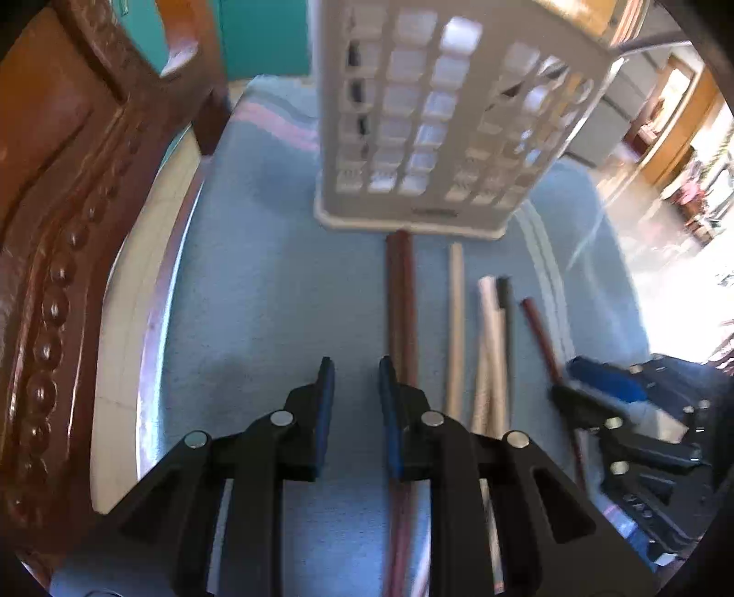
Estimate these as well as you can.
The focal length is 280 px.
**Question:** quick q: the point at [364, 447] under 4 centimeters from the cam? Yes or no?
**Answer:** No.

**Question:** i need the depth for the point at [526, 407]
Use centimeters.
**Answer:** That's 11.2 centimeters.

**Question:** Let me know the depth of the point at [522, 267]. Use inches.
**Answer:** Roughly 5.9 inches.

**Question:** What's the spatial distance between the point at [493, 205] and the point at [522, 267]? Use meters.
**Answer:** Somewhere around 0.045 meters.

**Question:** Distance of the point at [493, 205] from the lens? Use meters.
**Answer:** About 0.133 meters.

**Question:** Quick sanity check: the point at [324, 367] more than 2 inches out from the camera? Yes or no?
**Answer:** Yes.

